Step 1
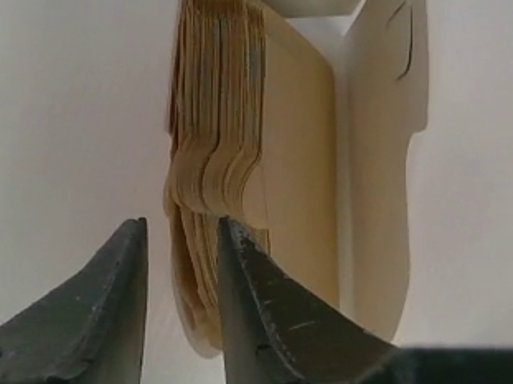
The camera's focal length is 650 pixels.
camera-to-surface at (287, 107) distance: 18.4 cm
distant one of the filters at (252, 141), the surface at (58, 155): the surface at (58, 155)
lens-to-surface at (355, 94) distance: 24.5 cm
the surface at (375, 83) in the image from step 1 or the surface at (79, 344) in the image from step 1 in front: the surface at (79, 344) in the image from step 1
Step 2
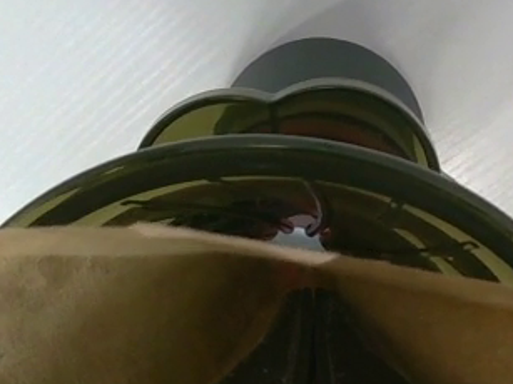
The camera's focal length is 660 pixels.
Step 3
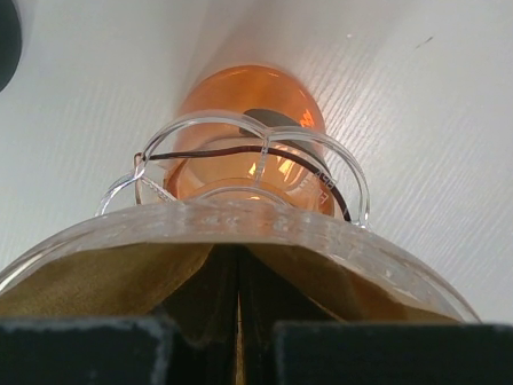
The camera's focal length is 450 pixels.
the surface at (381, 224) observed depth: 29.6 cm
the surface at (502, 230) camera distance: 29.7 cm
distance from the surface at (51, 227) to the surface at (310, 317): 26.5 cm
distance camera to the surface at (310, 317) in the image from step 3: 7.8 cm
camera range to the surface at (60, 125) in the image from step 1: 25.7 cm
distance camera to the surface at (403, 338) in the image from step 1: 27.1 cm
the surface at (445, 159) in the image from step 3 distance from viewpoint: 27.9 cm
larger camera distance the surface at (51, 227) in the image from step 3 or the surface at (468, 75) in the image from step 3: the surface at (51, 227) in the image from step 3
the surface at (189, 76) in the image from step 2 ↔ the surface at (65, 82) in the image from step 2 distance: 5.4 cm
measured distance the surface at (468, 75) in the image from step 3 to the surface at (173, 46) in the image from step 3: 17.0 cm
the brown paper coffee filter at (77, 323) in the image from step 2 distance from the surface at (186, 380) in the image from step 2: 2.5 cm
